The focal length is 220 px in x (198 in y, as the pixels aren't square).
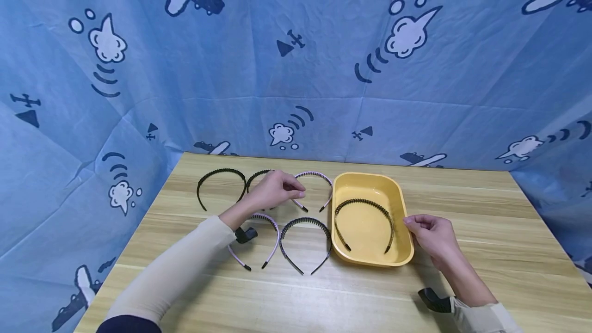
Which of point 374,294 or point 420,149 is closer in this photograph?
point 374,294

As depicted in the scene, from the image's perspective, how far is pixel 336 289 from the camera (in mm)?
458

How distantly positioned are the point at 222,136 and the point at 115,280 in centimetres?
45.8

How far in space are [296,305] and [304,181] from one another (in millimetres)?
332

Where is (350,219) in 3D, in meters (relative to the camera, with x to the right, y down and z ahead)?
(0.157, 0.148, 0.551)

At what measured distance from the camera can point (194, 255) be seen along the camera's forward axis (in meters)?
0.357

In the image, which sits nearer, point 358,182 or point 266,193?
point 266,193

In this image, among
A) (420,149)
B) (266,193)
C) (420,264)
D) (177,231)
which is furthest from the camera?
(420,149)

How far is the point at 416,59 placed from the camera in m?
0.444

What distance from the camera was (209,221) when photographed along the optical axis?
39.2 cm

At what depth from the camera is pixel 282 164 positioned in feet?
2.324

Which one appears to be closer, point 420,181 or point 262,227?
point 262,227

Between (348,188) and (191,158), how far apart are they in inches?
20.01

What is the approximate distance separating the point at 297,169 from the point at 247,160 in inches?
6.47

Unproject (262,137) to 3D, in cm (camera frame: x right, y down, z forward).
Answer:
(-7.5, -9.3, 66.0)

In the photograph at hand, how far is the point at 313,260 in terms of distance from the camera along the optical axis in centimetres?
49.5

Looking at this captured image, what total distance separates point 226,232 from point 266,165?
1.102 ft

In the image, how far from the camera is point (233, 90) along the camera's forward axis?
21.53 inches

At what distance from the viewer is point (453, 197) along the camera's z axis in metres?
0.592

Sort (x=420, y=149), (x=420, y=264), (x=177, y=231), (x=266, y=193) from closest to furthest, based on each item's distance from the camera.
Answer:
(x=266, y=193) → (x=420, y=264) → (x=177, y=231) → (x=420, y=149)

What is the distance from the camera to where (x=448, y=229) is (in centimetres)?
41.5

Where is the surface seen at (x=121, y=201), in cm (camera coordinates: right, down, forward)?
(-39.2, 9.1, 52.2)

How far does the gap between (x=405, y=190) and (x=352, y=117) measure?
0.894ft
